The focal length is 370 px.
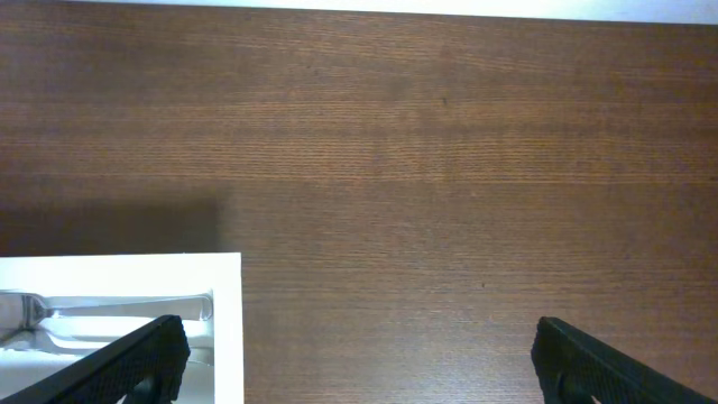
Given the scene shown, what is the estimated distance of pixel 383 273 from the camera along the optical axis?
0.967 ft

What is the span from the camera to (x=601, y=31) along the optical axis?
32.4cm

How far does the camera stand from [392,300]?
29.3 cm

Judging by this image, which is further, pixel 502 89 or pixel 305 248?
pixel 502 89

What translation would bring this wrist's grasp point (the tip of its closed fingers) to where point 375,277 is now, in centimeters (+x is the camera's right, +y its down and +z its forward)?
(1.6, 2.7, 19.9)

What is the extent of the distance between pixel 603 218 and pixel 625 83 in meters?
0.123

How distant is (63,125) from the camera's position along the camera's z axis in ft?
0.970

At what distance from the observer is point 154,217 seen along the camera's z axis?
29.2 cm

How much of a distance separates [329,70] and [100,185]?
210 millimetres

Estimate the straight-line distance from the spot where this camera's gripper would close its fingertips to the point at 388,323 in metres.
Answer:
0.208

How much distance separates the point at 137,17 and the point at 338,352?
32.7 cm

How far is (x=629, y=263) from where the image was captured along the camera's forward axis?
0.304m

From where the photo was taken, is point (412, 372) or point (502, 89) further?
point (502, 89)

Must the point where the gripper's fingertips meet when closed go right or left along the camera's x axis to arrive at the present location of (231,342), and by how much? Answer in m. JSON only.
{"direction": "left", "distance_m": 0.080}

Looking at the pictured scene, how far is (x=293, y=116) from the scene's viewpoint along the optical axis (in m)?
0.305

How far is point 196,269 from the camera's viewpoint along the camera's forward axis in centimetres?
23.8

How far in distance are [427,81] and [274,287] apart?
8.47 inches

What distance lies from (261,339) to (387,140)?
18.9 centimetres

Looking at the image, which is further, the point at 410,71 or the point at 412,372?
the point at 410,71

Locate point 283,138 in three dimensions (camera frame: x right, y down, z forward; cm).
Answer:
(-6.0, -5.1, 30.3)

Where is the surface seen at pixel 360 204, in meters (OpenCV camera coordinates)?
(0.004, 0.003, 0.300)

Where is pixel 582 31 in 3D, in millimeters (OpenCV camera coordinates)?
(204, -151, 323)

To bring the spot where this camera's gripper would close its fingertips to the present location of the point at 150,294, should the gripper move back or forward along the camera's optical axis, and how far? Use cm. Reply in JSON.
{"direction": "forward", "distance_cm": 14.3}

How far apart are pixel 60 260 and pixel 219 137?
0.454 ft

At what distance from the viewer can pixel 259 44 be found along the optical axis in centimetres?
31.0
